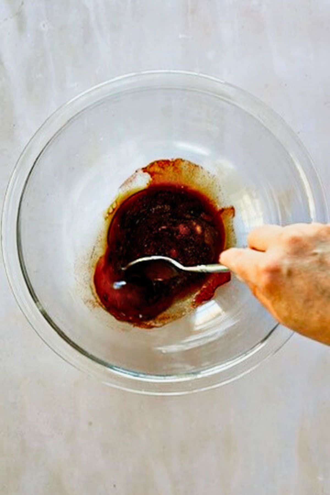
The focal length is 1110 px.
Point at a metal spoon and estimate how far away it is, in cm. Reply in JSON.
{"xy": [179, 266], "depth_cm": 84.3}
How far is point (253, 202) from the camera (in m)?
0.864
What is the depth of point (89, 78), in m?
0.907
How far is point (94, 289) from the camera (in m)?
0.853
